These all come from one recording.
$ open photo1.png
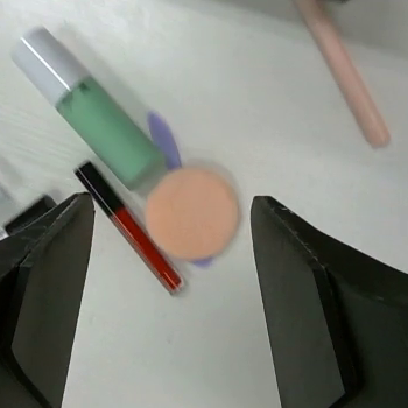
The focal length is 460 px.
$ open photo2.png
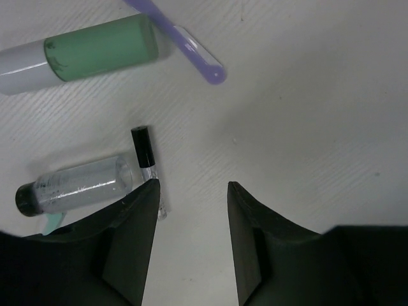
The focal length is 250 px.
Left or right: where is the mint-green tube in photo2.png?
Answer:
left
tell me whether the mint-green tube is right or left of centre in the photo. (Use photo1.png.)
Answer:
left
